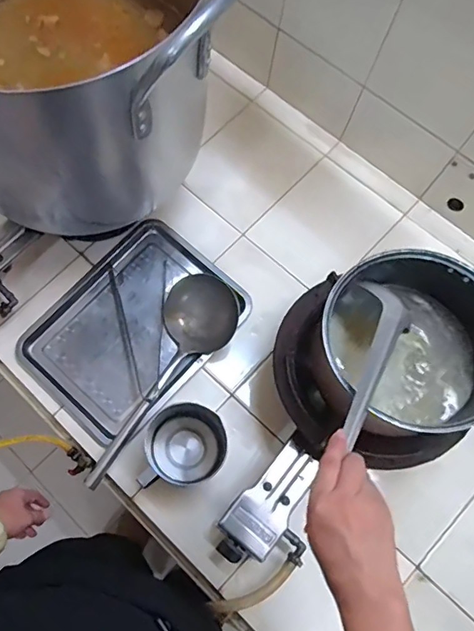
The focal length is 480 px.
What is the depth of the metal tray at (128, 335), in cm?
87.8
